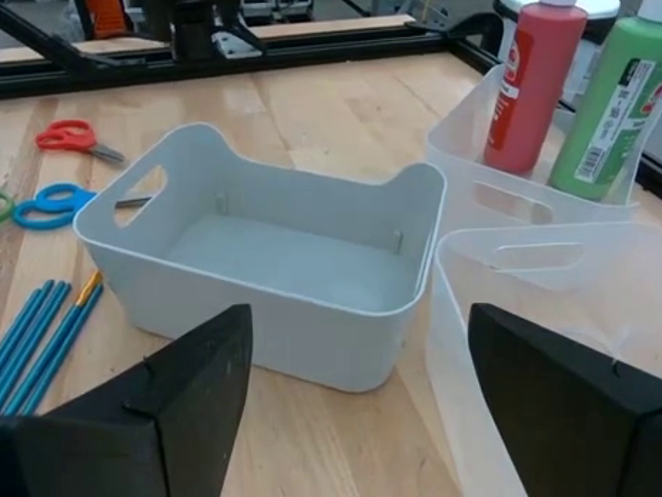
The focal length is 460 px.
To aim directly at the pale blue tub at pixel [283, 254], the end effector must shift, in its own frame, down.
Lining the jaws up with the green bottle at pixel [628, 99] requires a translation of 22.0 centimetres right and 3.6 centimetres up.
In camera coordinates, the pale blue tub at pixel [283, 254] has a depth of 34.9 centimetres.
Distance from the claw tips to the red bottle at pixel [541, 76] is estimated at 34.5 centimetres.
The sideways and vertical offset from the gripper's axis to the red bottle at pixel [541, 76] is 17.0 centimetres right and 5.1 centimetres up.
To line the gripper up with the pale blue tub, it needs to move 3.5 centimetres left.
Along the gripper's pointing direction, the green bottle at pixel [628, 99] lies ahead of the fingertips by 25.9 centimetres.
